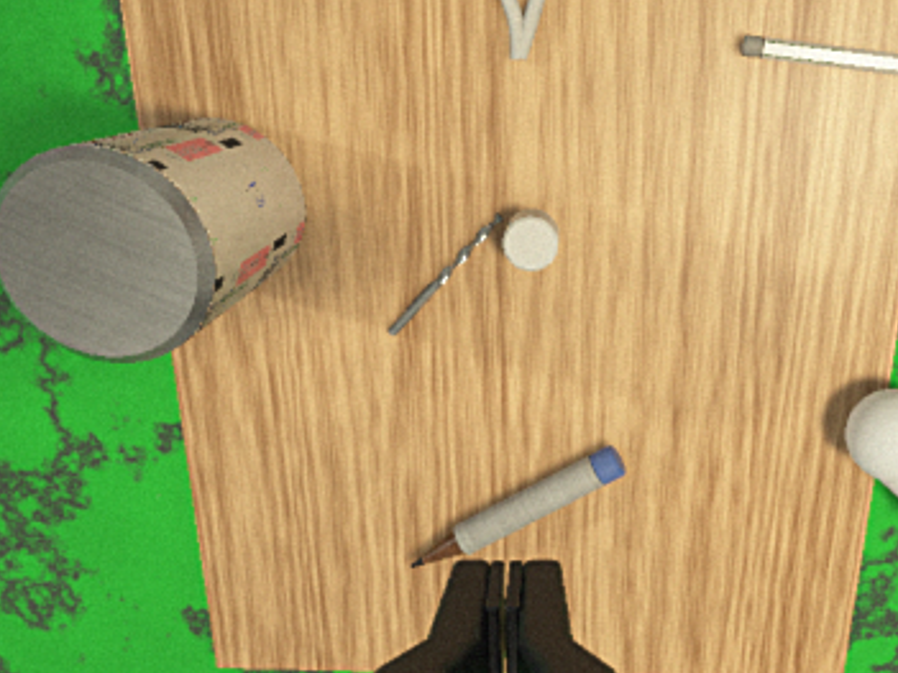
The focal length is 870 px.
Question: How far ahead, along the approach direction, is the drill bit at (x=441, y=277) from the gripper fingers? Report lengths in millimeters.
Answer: About 246 millimeters along the axis.

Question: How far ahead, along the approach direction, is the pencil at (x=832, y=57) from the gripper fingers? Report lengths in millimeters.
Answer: About 238 millimeters along the axis.

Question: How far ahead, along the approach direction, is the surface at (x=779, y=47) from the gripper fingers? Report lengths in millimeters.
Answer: About 238 millimeters along the axis.

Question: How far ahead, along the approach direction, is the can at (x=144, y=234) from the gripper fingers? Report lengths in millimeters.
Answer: About 141 millimeters along the axis.

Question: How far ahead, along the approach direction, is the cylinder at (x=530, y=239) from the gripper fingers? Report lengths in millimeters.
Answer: About 227 millimeters along the axis.

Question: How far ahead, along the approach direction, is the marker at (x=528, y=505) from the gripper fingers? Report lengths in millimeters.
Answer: About 233 millimeters along the axis.

